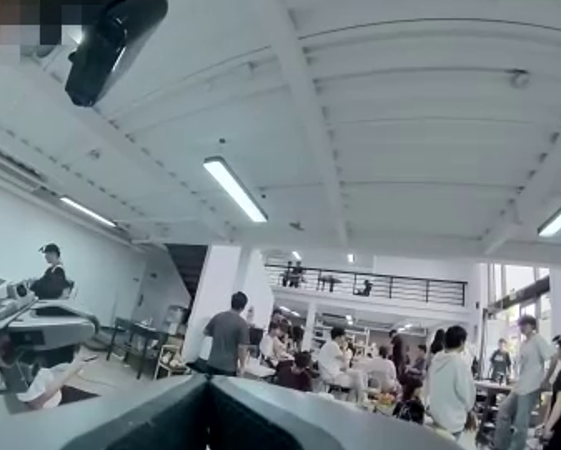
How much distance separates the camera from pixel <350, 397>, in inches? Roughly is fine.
122 inches from the camera.
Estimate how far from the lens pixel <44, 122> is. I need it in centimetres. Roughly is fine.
I'd estimate 185 centimetres.
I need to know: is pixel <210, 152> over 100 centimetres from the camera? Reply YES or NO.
YES
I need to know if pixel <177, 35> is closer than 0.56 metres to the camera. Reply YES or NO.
NO
